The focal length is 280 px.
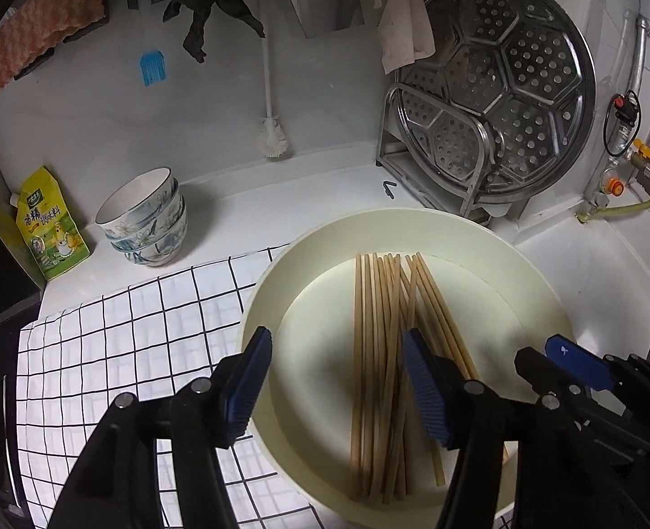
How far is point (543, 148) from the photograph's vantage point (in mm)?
197

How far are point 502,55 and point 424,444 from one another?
388 mm

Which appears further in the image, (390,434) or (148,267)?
(148,267)

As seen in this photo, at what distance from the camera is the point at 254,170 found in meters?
0.408

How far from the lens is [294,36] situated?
0.904 ft

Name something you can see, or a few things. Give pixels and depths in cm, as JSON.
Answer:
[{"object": "cream basin", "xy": [429, 235], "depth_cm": 28.4}, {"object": "chopsticks", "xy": [384, 348], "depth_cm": 23.1}, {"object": "checked cloth", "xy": [135, 334], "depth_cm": 25.7}]

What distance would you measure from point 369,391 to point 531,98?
325mm

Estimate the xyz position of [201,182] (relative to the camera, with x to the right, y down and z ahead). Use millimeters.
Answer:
(-193, -125, 386)

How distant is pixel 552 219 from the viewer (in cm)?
36.4

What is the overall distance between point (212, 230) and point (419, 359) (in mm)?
346

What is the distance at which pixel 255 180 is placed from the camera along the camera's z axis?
16.50 inches

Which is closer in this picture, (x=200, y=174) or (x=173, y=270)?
(x=173, y=270)

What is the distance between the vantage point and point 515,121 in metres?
0.216

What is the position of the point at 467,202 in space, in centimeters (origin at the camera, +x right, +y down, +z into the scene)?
(17.4, -7.7, 30.3)

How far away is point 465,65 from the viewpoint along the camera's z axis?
240mm

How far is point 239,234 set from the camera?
36.4cm

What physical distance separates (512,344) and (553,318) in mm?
52
